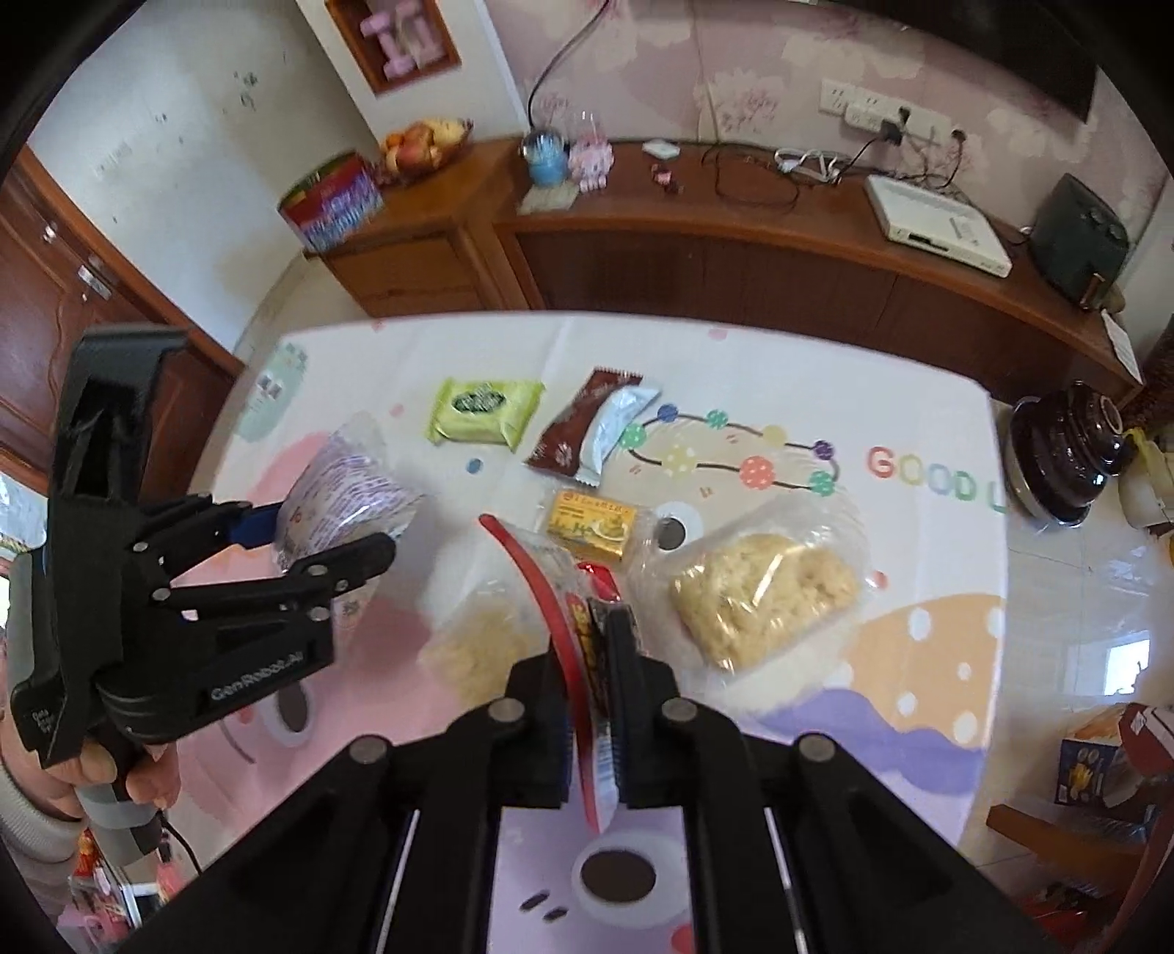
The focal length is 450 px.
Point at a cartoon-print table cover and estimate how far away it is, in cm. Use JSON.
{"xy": [881, 558], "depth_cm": 20.4}
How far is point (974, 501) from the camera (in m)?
0.199
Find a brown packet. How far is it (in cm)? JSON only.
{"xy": [569, 434], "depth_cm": 24.4}
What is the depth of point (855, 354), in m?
0.246
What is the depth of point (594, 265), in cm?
93.0
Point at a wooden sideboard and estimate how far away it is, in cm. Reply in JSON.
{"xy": [734, 265], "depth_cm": 80.3}
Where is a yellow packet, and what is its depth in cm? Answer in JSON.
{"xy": [595, 525], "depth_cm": 22.4}
